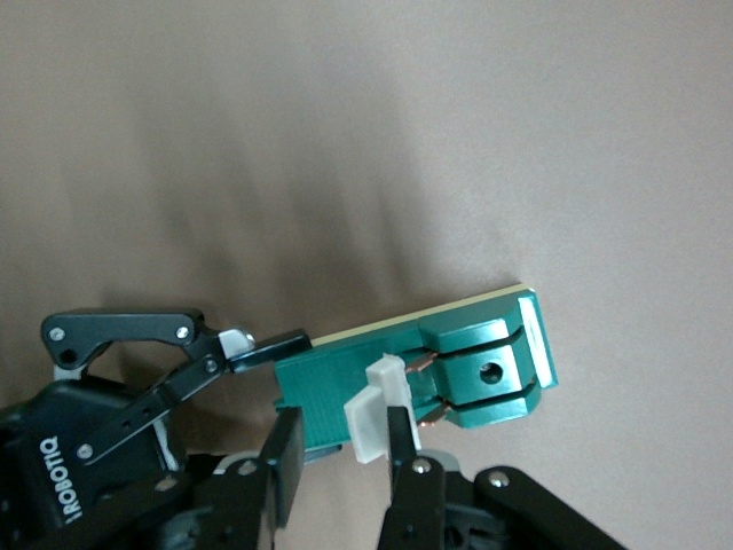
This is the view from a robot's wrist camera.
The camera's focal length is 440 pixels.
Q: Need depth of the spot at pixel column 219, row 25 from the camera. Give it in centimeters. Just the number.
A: 21.9
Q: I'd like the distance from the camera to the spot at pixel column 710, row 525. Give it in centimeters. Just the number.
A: 21.4
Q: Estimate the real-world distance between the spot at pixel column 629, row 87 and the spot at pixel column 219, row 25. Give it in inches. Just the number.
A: 7.8
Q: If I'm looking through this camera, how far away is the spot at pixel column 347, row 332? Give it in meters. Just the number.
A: 0.215
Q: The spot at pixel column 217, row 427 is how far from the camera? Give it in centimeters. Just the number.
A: 23.3
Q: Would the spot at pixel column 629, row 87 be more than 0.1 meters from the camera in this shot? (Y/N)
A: Y.
